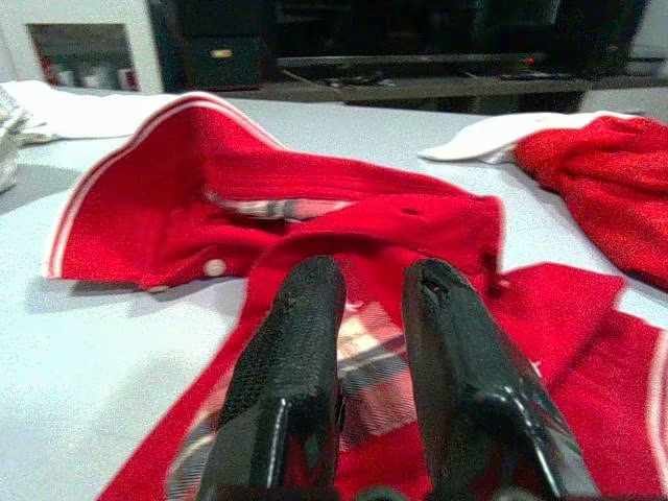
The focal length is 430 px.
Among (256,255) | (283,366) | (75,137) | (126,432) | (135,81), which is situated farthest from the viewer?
(135,81)

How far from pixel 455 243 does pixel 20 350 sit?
0.734 ft

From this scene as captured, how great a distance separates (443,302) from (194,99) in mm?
245

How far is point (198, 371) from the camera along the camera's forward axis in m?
0.20

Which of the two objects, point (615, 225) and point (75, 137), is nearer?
point (615, 225)

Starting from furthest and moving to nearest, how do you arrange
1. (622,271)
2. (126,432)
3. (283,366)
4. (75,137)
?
(75,137) → (622,271) → (126,432) → (283,366)

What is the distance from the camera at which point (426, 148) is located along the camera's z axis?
545mm

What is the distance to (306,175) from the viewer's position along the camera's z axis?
25.9cm

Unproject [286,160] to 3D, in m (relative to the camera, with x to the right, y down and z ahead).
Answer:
(-0.032, -0.057, 0.262)

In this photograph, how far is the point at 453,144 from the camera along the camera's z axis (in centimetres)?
53.2

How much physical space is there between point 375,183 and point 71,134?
48.0 cm

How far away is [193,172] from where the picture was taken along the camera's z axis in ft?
1.00

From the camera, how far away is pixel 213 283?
0.876 feet

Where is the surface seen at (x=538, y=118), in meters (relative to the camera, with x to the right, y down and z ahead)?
(0.249, -0.168, 0.529)

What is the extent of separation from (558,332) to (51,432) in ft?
0.72

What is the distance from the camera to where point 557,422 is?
0.06 metres

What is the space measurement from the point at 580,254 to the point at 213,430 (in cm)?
28.5

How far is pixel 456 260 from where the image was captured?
0.20 meters

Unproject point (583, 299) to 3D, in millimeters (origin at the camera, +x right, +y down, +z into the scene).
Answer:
(120, 23, 208)

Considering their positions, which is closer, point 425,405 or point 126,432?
point 425,405

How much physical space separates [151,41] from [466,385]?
4.619 feet

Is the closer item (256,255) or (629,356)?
(629,356)

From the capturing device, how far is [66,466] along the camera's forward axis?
0.536 ft
